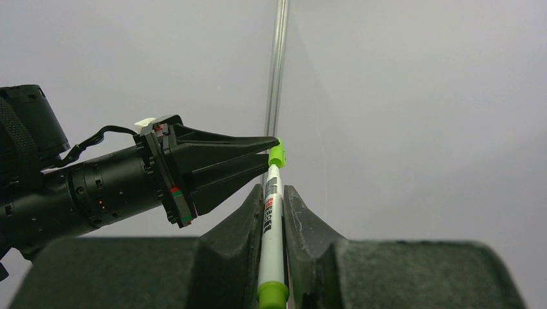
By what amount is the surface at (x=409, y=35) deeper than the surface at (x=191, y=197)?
Approximately 45.2 cm.

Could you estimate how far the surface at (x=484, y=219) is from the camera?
Approximately 58.1 cm.

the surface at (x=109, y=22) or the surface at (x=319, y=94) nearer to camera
The surface at (x=109, y=22).

